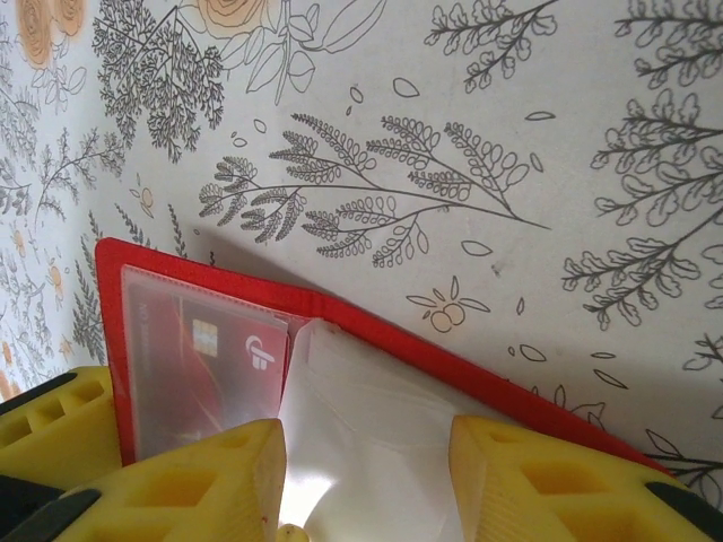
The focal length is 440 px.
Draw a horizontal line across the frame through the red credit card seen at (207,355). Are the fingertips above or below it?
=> The fingertips appear below the red credit card seen at (207,355) in the frame.
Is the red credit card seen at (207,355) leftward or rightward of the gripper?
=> Confirmed: left.
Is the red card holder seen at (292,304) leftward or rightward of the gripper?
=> Confirmed: left.
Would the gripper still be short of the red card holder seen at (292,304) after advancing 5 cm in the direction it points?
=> no
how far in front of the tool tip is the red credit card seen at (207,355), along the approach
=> 3.9 cm along the approach axis.
